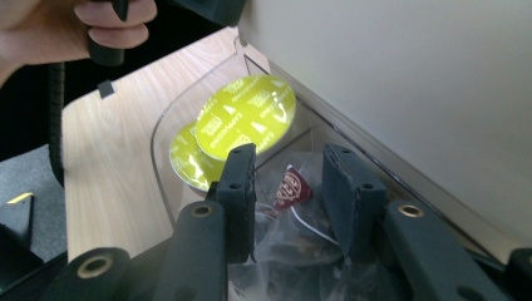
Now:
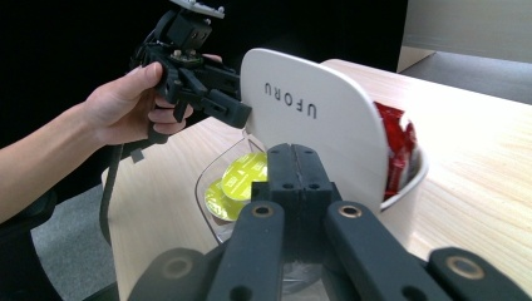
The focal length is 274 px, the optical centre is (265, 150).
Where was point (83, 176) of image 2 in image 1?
hidden
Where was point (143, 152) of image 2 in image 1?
[114, 85]
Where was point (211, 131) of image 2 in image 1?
[200, 58]
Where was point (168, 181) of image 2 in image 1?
[142, 122]
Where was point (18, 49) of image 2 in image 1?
out of view
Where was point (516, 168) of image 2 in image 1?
out of view
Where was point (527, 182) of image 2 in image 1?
out of view
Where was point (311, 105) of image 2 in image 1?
out of view
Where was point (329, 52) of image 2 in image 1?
out of view
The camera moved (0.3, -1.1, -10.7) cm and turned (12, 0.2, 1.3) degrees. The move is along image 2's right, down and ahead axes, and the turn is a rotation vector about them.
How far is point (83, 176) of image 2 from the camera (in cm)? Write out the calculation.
Match in image 1: hidden, so can't triangulate
Estimated depth ≈ 141.2 cm
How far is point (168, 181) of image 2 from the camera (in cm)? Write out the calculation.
Match in image 1: (142, 122)
Lens distortion: small
Corrected for the turn = (142, 122) rotated by (-12, -0.2, -1.3) degrees = (141, 182)
Shift in x = 141 − 168 = -27 px
Pixels from centre = 141 − 265 = -124 px
Depth = (focal length × move right − pixels from centre × move ahead) ÷ shift = (274 × 0.3 − (-124) × (-10.7)) ÷ (-27) = (82.2 − 1326.8) ÷ (-27) = -1244.6 ÷ (-27) = 46.1 cm
